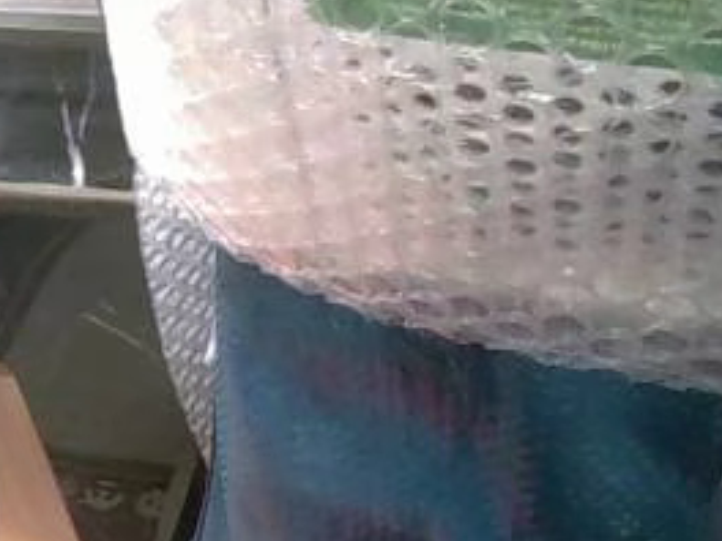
How far is the surface at (586,47) from where the picture was taken? Answer in a sentence. The depth is 160 mm.
What's the distance between the surface at (343,392) and the surface at (586,47)? Tell me briefly. About 125 mm.
Check which of the surface at (50,66) and the surface at (422,113) is farther from the camera. Answer in a sentence. I think the surface at (50,66).
What's the spatial distance between the surface at (562,50) and the surface at (551,269)? Tell me briefly. ~44 mm
